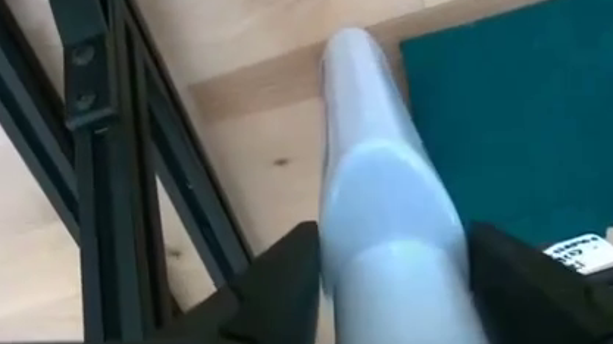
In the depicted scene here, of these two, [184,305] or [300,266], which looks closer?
[300,266]

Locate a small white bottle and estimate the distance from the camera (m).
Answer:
[378, 222], 0.096 m

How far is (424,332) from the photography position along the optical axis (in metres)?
0.074

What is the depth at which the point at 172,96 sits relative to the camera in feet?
0.786

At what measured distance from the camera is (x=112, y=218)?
0.552ft

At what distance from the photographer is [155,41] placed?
0.762ft

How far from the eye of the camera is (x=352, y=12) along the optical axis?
0.734 feet

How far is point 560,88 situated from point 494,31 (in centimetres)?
4.5

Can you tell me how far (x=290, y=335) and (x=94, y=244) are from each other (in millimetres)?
113

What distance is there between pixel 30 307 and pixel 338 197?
266 mm

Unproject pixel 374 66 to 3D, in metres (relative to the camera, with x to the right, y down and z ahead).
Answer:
(0.024, -0.038, 0.168)

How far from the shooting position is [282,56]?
0.234 metres

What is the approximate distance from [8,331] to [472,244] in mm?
305

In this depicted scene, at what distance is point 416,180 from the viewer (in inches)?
3.91

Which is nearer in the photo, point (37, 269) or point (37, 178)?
point (37, 178)

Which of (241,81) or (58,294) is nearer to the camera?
(241,81)

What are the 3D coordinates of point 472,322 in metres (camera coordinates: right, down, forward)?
(0.028, 0.025, 0.078)

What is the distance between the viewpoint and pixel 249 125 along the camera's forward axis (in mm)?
250
